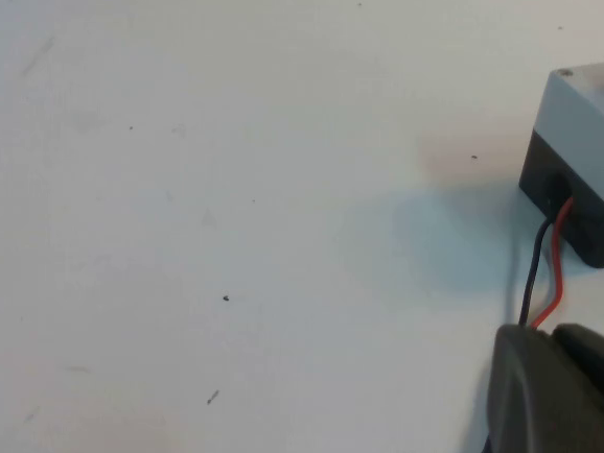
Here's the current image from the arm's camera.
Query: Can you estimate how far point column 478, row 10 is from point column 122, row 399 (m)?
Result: 0.427 m
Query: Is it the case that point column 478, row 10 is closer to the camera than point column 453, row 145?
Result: no
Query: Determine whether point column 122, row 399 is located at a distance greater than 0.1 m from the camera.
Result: yes
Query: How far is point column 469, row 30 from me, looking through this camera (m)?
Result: 0.500 m
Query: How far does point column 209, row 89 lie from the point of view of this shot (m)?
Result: 0.440 m
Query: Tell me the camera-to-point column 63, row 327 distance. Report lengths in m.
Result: 0.283 m
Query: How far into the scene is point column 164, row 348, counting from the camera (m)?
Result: 0.272 m
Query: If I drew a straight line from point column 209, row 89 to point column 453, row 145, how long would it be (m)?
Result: 0.171 m
